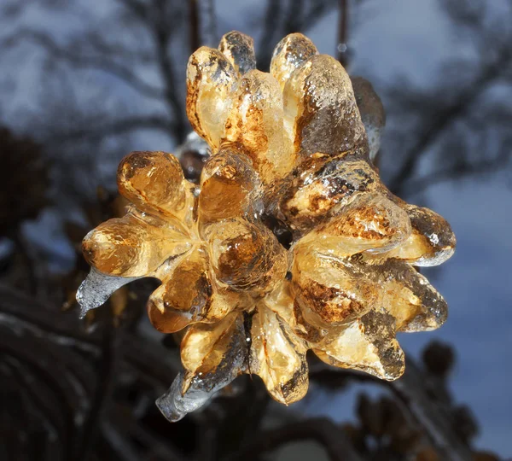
Query: What's the 3D distance the spot at pixel 148,167 to the frozen bud at 259,125 (cm)? Leave out the unit.
Result: 1.3
Query: distance camera the spot at pixel 220,359
(Unit: cm) Leave out the unit.
Result: 10.1
Query: Checking: how far is the frozen bud at 259,125 from my camera right now (cm)? Leave out the unit.
Result: 9.8
Query: Distance of the spot at pixel 328,260 from camera < 20 centimeters?
Result: yes
